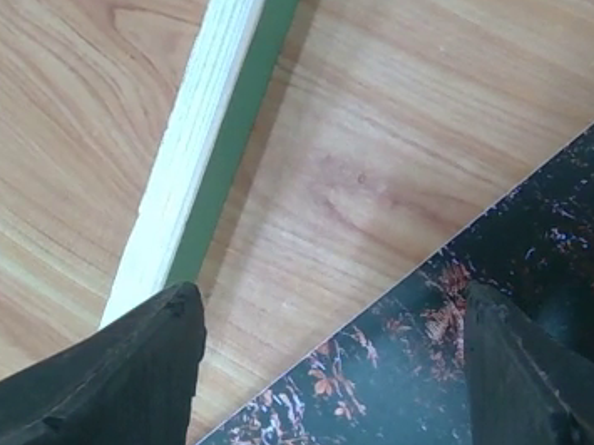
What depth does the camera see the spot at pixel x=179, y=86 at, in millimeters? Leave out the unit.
213
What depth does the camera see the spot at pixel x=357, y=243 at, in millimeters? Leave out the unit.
200
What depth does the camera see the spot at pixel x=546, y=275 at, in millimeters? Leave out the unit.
168
